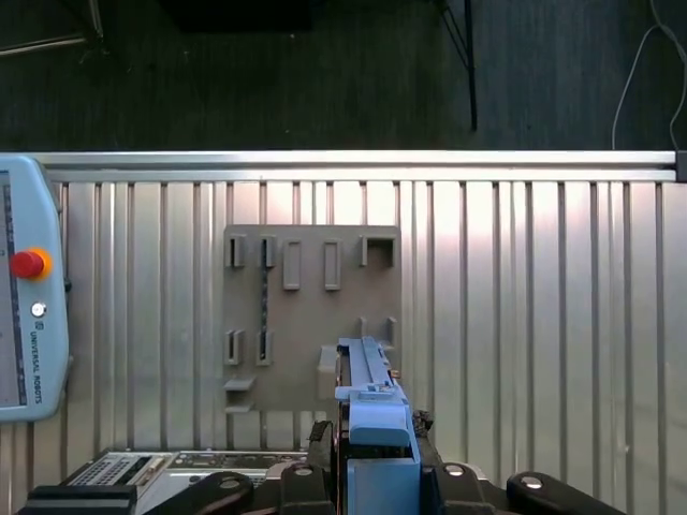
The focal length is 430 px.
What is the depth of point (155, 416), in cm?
49.9
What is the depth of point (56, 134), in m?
1.325
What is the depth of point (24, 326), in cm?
46.0
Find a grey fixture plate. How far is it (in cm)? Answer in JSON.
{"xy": [311, 311], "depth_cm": 49.3}
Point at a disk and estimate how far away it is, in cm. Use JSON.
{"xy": [370, 393], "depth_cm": 14.5}
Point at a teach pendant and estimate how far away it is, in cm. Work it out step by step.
Location: (27, 299)
Edge pixels: (34, 160), (34, 420)
Apparent size = 420 − 160 = 260 px
True size ≈ 28.7 cm
Depth = focal length × true size / apparent size = 430 × 28.7 / 260 = 47.5 cm
